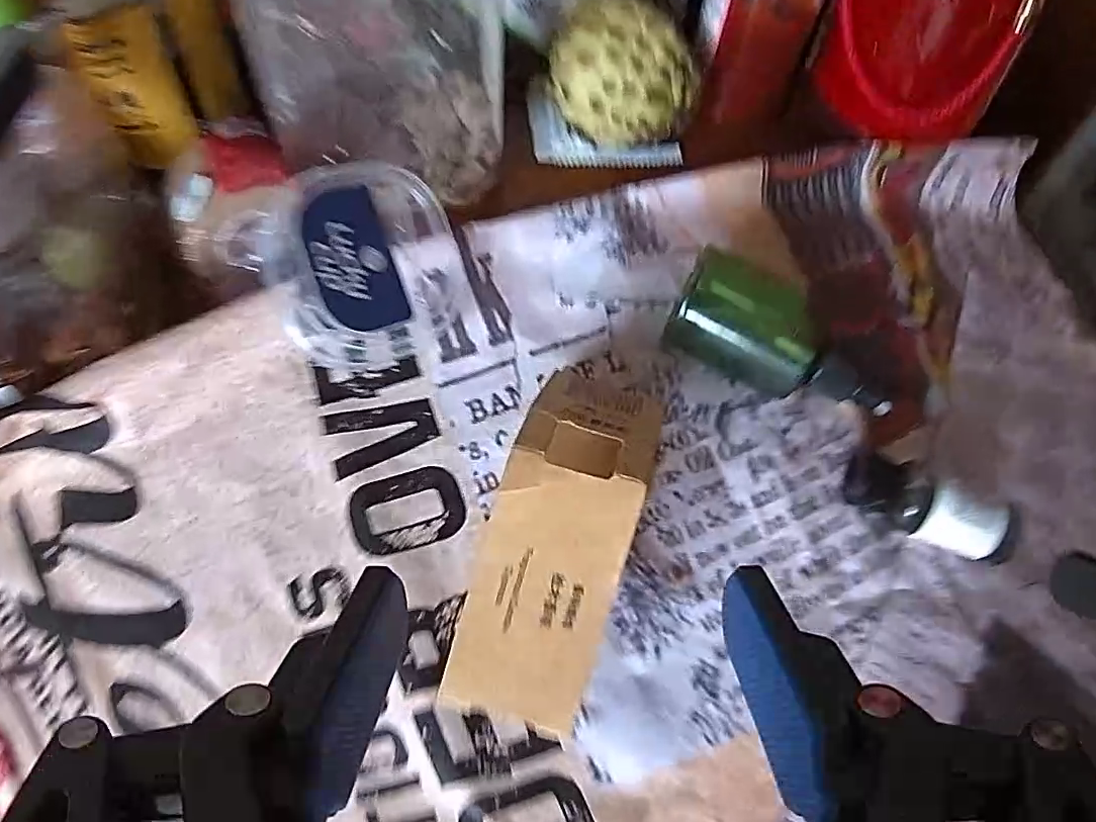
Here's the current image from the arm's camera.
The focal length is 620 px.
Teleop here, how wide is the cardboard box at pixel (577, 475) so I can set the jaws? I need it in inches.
The cardboard box at pixel (577, 475): about 1.5 inches.
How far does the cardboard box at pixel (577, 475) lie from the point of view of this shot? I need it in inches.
Around 6.5 inches.
